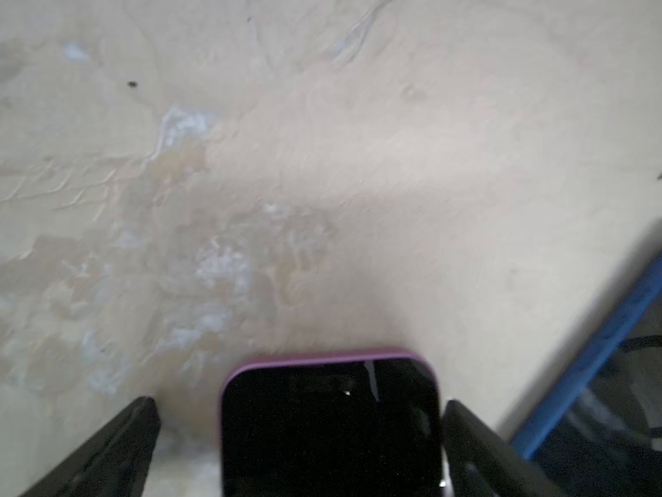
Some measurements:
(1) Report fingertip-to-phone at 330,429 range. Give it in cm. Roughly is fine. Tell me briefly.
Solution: Looks like 1 cm.
